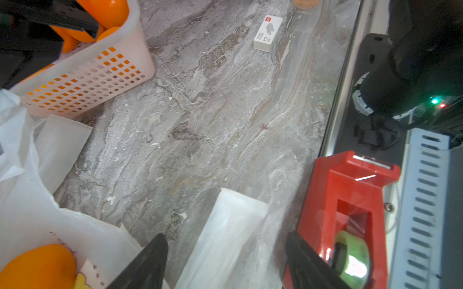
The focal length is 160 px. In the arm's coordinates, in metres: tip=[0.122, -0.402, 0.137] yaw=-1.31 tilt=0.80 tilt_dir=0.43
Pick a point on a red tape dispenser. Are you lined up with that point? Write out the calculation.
Red tape dispenser: at (350, 195)
Spot straight below the gripper: (243, 220)
Error right in the image ≈ 0.111 m
Error up in the image ≈ 0.026 m
Image right, in the arm's axes = (cos(yaw), sin(yaw)) = (cos(-1.31), sin(-1.31)) = (0.258, -0.966)
Image up, in the arm's axes = (-sin(yaw), cos(yaw)) = (0.966, 0.258)
Move = error right × image right + error up × image up = 0.111 × (0.258, -0.966) + 0.026 × (0.966, 0.258) = (0.054, -0.101) m
Target = tip + move = (0.122, -0.402) + (0.054, -0.101) = (0.176, -0.503) m
Length of the move = √(0.054² + (-0.101)²) = 0.115 m
Lined up (within 0.02 m)? 0.115 ≥ 0.02, so no
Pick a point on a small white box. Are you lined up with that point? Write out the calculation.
Small white box: at (267, 33)
Spot straight below the gripper: (243, 220)
Error right in the image ≈ 0.051 m
Error up in the image ≈ 0.274 m
Image right, in the arm's axes = (cos(yaw), sin(yaw)) = (cos(-1.31), sin(-1.31)) = (0.258, -0.966)
Image up, in the arm's axes = (-sin(yaw), cos(yaw)) = (0.966, 0.258)
Move = error right × image right + error up × image up = 0.051 × (0.258, -0.966) + 0.274 × (0.966, 0.258) = (0.278, 0.021) m
Target = tip + move = (0.122, -0.402) + (0.278, 0.021) = (0.400, -0.381) m
Length of the move = √(0.278² + 0.021²) = 0.279 m
Lined up (within 0.02 m)? 0.279 ≥ 0.02, so no
